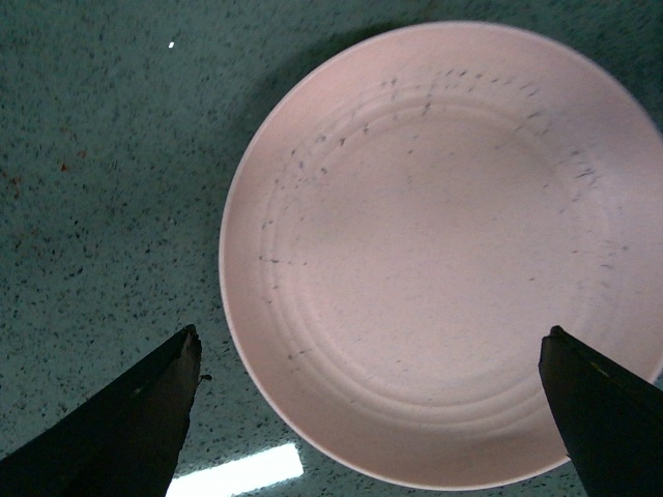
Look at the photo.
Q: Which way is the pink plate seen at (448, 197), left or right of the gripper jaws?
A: right
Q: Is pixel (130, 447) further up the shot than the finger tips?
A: no
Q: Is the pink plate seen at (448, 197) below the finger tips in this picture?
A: no
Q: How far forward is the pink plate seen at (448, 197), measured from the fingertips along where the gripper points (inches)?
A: 5.1
